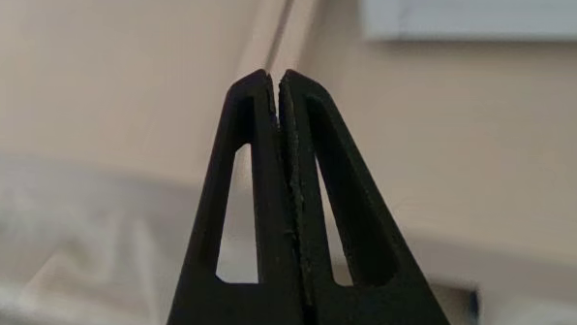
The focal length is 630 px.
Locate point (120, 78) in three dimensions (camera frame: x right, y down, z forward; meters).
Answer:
(-0.113, -0.057, 0.409)

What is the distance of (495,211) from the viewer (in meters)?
0.327

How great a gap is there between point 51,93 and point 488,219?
0.285m

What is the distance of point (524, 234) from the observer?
32.1 cm

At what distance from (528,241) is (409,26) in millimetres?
131

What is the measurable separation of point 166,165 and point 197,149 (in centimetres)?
2.1

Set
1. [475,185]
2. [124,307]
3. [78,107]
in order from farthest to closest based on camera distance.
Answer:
1. [124,307]
2. [78,107]
3. [475,185]

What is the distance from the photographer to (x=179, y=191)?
14.82 inches

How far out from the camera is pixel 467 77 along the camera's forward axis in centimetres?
36.2

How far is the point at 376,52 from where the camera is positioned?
0.379m

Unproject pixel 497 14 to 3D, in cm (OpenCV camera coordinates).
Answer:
(11.1, -8.0, 34.3)

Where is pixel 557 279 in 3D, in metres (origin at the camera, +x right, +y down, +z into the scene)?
(0.134, 0.058, 0.333)

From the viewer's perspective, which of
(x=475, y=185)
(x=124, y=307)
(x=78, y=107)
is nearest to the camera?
(x=475, y=185)

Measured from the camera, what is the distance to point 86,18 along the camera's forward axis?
44.4 centimetres

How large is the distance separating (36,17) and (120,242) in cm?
39.4

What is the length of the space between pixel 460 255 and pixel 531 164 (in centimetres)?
5.9

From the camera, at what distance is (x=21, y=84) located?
42.3 centimetres

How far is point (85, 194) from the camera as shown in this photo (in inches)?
17.13

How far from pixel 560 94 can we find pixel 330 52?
0.420 ft

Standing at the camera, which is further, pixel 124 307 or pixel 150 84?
pixel 124 307

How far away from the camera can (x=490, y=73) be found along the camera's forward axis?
1.182 ft
